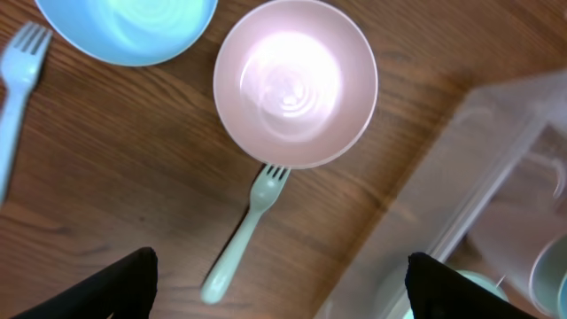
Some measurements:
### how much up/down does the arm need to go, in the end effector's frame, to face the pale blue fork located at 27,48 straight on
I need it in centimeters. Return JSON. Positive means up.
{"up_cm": 5.3}

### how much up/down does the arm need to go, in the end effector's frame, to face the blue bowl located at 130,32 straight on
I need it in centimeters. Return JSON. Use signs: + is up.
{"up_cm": 6.4}

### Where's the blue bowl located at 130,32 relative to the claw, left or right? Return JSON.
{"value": "left"}

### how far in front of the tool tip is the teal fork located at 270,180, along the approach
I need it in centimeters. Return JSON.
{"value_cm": 15.3}

